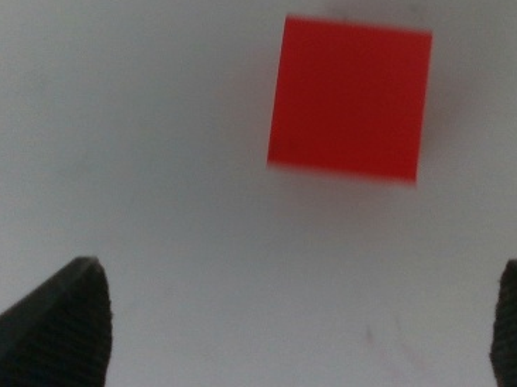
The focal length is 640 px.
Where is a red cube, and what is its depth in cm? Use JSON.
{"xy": [355, 67], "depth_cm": 20.8}
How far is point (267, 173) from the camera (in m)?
0.261
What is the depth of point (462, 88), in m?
0.258
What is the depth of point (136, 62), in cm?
26.7
